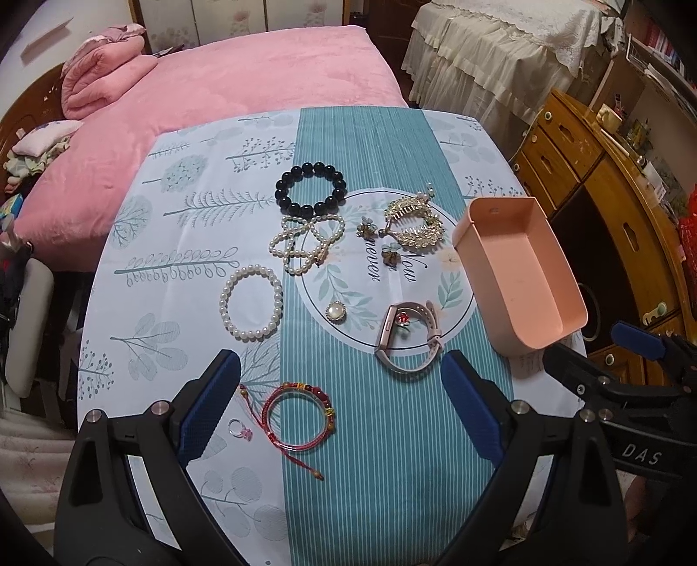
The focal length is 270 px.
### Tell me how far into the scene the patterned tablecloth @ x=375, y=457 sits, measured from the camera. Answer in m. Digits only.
0.192

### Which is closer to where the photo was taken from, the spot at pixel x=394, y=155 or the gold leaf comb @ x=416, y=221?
gold leaf comb @ x=416, y=221

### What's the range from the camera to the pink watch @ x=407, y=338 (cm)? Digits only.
24.5

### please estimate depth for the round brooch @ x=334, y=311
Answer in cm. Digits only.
24.8

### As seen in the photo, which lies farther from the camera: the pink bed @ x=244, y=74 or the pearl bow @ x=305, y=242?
pink bed

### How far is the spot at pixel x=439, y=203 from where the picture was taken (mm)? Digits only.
321

